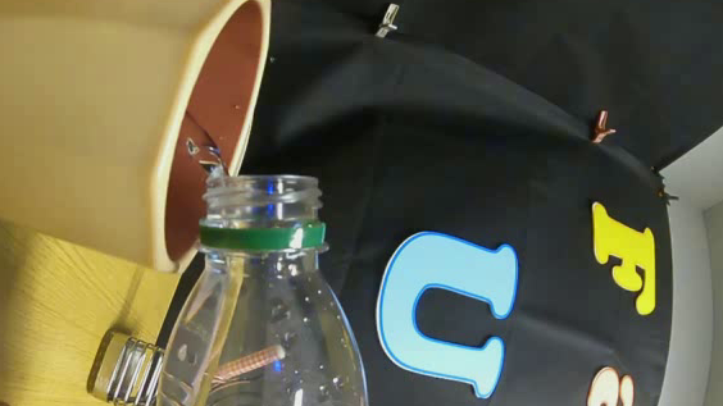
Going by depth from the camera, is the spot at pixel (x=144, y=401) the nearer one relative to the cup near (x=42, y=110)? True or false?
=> false
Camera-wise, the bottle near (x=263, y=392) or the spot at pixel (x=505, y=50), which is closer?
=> the bottle near (x=263, y=392)
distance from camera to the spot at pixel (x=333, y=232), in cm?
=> 76 cm
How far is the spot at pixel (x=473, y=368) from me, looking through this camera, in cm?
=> 72 cm
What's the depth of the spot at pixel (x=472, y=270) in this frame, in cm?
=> 81 cm
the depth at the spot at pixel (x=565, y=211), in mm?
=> 986 mm
